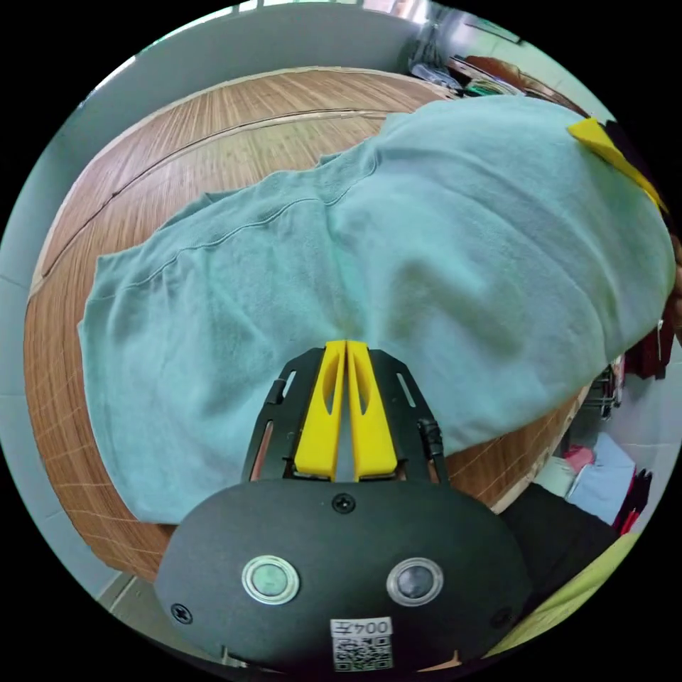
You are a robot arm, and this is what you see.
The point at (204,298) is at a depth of 6.0 inches.
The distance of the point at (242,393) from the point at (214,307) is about 3.0 inches.
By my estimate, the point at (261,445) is 2.6 inches from the camera.
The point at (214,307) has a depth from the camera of 5.9 inches.
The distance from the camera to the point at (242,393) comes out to 5.8 inches.
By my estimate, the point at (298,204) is 6.8 inches from the camera.
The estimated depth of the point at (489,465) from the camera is 7.8 inches.
